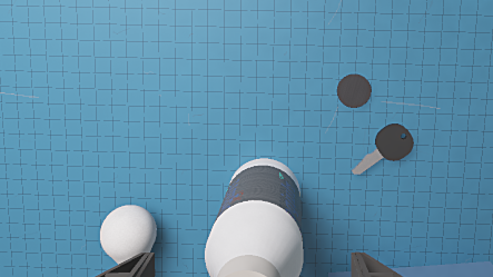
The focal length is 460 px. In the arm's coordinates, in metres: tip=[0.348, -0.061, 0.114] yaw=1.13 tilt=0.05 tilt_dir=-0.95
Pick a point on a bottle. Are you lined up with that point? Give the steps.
Bottle: pixel (256, 235)
Spot straight below the gripper: (272, 142)
Error right in the picture ≈ -0.004 m
Error up in the picture ≈ -0.018 m
Picture right, in the arm's axes = (cos(yaw), sin(yaw)) = (cos(1.13), sin(1.13)) = (0.427, 0.904)
Picture up, in the arm's axes = (-sin(yaw), cos(yaw)) = (-0.904, 0.427)
Move = error right × picture right + error up × picture up = -0.004 × (0.427, 0.904) + (-0.018) × (-0.904, 0.427) = (0.015, -0.011) m
Goal = tip + move = (0.348, -0.061) + (0.015, -0.011) = (0.363, -0.072) m
Distance to move = √(0.015² + (-0.011)²) = 0.019 m
Lined up (within 0.02 m)? 0.019 < 0.02, so yes
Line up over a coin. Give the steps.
Coin: pixel (354, 90)
Spot straight below the gripper: (272, 142)
Error right in the picture ≈ 0.055 m
Error up in the picture ≈ 0.036 m
Picture right, in the arm's axes = (cos(yaw), sin(yaw)) = (cos(1.13), sin(1.13)) = (0.427, 0.904)
Picture up, in the arm's axes = (-sin(yaw), cos(yaw)) = (-0.904, 0.427)
Move = error right × picture right + error up × picture up = 0.055 × (0.427, 0.904) + 0.036 × (-0.904, 0.427) = (-0.009, 0.065) m
Goal = tip + move = (0.348, -0.061) + (-0.009, 0.065) = (0.339, 0.004) m
Distance to move = √((-0.009)² + 0.065²) = 0.066 m
Lined up before the move (within 0.02 m)? 0.066 ≥ 0.02, so no
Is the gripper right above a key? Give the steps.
Key: pixel (387, 147)
Spot straight below the gripper: (272, 142)
Error right in the picture ≈ 0.077 m
Error up in the picture ≈ -0.002 m
Picture right, in the arm's axes = (cos(yaw), sin(yaw)) = (cos(1.13), sin(1.13)) = (0.427, 0.904)
Picture up, in the arm's axes = (-sin(yaw), cos(yaw)) = (-0.904, 0.427)
Move = error right × picture right + error up × picture up = 0.077 × (0.427, 0.904) + (-0.002) × (-0.904, 0.427) = (0.035, 0.069) m
Goal = tip + move = (0.348, -0.061) + (0.035, 0.069) = (0.383, 0.008) m
Distance to move = √(0.035² + 0.069²) = 0.077 m
Lined up (within 0.02 m)? 0.077 ≥ 0.02, so no
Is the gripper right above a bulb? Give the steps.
Bulb: pixel (128, 233)
Spot straight below the gripper: (272, 142)
Error right in the picture ≈ -0.090 m
Error up in the picture ≈ -0.051 m
Picture right, in the arm's axes = (cos(yaw), sin(yaw)) = (cos(1.13), sin(1.13)) = (0.427, 0.904)
Picture up, in the arm's axes = (-sin(yaw), cos(yaw)) = (-0.904, 0.427)
Move = error right × picture right + error up × picture up = -0.090 × (0.427, 0.904) + (-0.051) × (-0.904, 0.427) = (0.008, -0.103) m
Goal = tip + move = (0.348, -0.061) + (0.008, -0.103) = (0.356, -0.164) m
Distance to move = √(0.008² + (-0.103)²) = 0.103 m
Lined up (within 0.02 m)? 0.103 ≥ 0.02, so no
